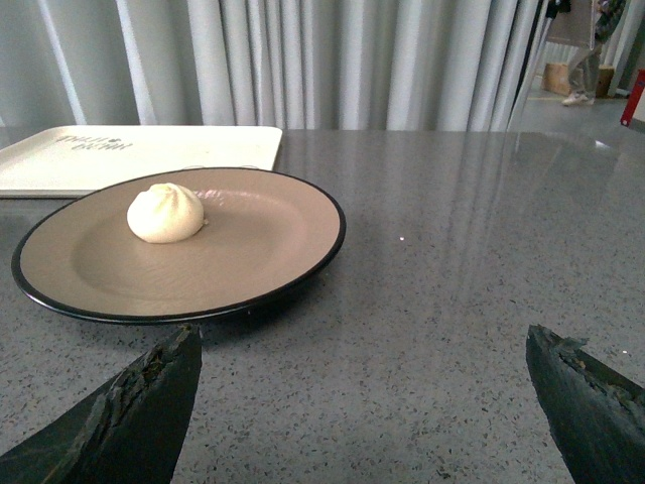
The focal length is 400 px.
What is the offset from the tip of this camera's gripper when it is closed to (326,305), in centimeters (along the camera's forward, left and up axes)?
(19.1, 0.6, -2.0)

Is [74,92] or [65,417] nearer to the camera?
[65,417]

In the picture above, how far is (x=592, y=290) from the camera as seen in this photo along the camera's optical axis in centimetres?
30.8

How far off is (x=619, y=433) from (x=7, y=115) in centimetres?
95.1

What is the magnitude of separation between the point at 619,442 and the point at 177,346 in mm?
88

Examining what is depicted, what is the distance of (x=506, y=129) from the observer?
73.4 cm

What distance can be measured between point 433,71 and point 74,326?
2.218 ft

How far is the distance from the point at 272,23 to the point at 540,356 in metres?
0.662

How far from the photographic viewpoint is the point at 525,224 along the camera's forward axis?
40.7 centimetres

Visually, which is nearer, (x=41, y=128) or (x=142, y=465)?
(x=142, y=465)

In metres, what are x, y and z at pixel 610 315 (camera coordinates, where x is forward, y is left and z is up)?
(0.284, -0.205, -0.049)

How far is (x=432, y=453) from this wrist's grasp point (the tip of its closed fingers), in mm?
129

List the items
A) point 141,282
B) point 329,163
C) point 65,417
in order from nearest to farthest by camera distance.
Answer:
point 65,417
point 141,282
point 329,163

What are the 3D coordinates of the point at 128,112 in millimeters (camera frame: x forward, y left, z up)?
(735, 359, 248)

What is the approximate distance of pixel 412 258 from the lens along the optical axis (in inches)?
13.65

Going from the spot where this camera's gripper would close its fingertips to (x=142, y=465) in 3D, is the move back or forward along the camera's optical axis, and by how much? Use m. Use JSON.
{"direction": "back", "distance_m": 0.025}

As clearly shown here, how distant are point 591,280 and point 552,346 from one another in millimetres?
283

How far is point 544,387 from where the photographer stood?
0.092 meters

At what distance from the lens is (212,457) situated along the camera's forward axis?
7.48 inches

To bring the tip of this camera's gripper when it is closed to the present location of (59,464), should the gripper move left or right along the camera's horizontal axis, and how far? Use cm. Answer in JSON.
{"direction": "left", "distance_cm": 4.6}

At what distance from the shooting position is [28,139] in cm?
60.6

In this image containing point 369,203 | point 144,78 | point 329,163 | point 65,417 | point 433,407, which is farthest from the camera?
point 144,78

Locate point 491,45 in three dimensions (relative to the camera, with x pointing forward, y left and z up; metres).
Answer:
(0.647, -0.274, 0.327)

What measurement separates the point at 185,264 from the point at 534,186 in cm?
42.7

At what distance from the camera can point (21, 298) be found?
0.293 meters

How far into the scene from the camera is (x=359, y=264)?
33.8 centimetres

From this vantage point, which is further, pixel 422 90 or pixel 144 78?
pixel 422 90
